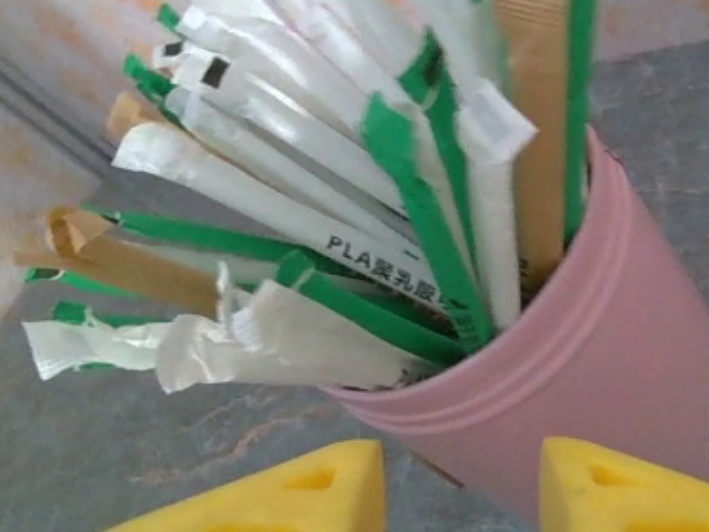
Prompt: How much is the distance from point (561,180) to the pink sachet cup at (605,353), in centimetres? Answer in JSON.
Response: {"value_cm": 5.7}

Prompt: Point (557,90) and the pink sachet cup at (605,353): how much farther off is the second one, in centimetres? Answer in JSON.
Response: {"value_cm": 5.4}

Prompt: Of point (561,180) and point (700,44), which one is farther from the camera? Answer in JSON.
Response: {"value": "point (700,44)"}

